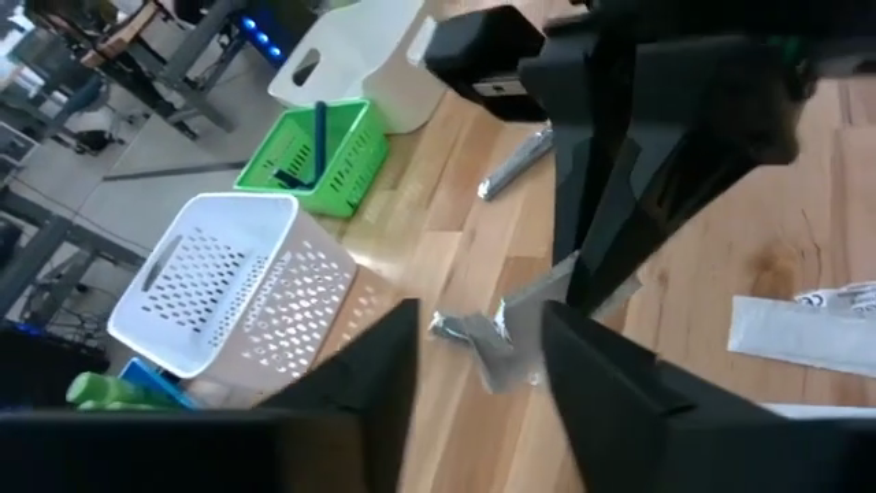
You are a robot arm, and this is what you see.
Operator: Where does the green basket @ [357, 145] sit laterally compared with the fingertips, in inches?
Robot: left: 3.5 in
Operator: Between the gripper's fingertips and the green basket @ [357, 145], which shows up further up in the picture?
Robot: the green basket @ [357, 145]
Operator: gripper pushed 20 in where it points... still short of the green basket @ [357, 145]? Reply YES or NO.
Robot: NO
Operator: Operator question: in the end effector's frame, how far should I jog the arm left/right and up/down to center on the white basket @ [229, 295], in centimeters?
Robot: left: 23.5 cm; down: 14.8 cm
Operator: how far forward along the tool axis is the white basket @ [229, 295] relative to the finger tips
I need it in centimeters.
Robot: 32.4 cm
